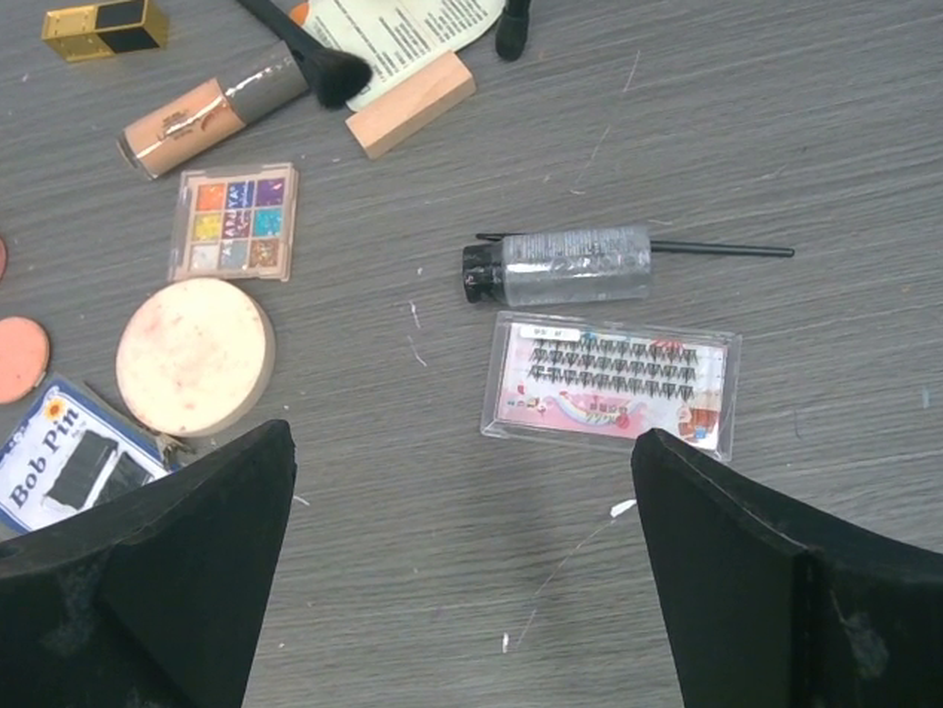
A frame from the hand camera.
1. Is the target, the colourful palette at (238, 200), left or right of where the fingers are? Reply in plain English.
I'd say left.
2. Determine if the end effector, advanced 10 centimeters along its pointing direction, would still be short of the colourful palette at (238, 200). Reply YES or NO.
YES
